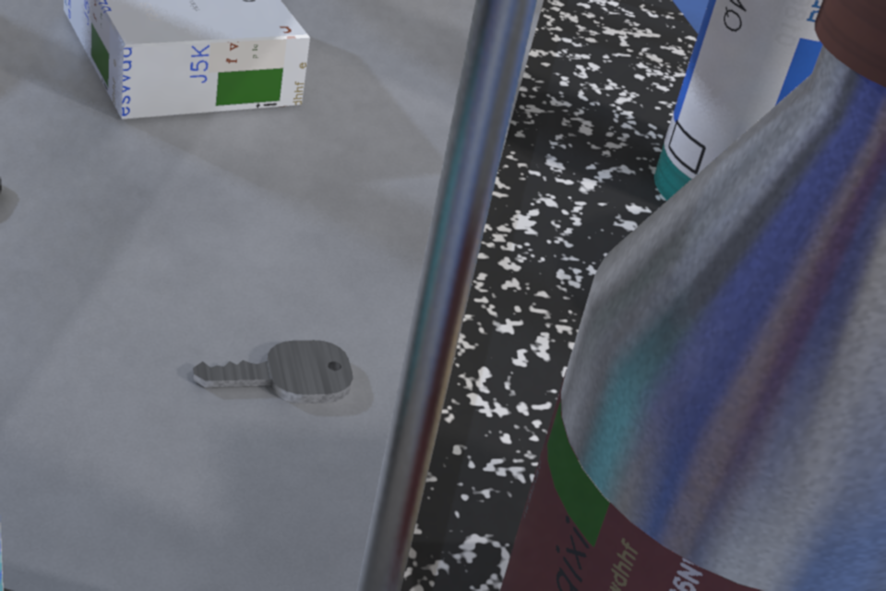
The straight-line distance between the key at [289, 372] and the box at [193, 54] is 15 cm.
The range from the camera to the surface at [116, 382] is 35 cm.
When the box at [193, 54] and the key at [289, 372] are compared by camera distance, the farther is the box.
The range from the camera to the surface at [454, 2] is 59 cm.
